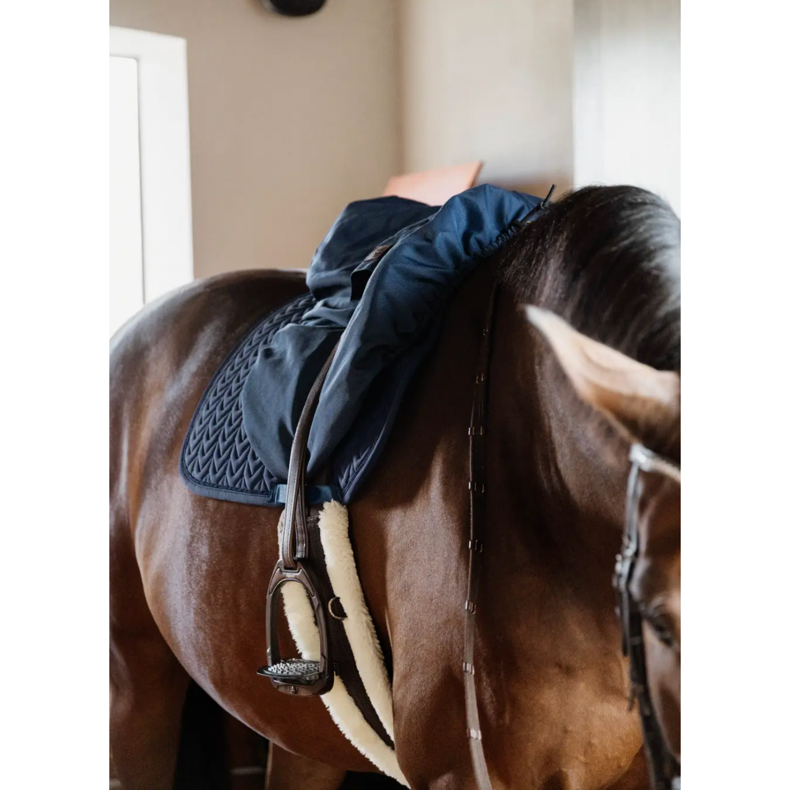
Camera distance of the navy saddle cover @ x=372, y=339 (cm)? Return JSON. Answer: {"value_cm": 155.4}
